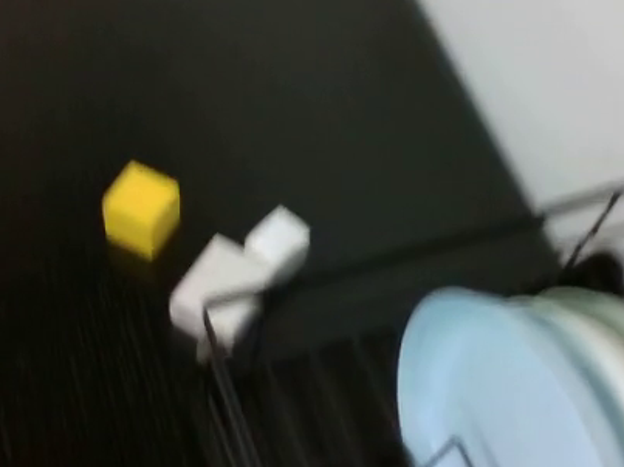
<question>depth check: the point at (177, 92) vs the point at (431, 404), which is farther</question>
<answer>The point at (177, 92).</answer>
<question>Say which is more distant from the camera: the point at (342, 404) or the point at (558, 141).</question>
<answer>The point at (558, 141).</answer>
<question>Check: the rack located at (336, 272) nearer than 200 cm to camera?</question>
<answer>Yep.</answer>
